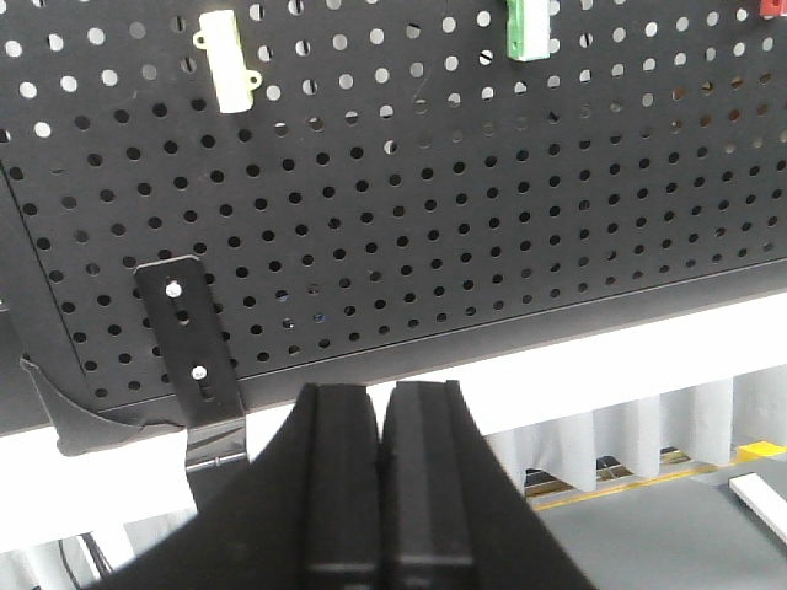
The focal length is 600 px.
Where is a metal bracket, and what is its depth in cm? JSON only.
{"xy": [174, 288], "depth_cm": 28.5}
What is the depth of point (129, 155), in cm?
26.5
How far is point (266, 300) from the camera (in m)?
0.301
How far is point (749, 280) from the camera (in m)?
0.352
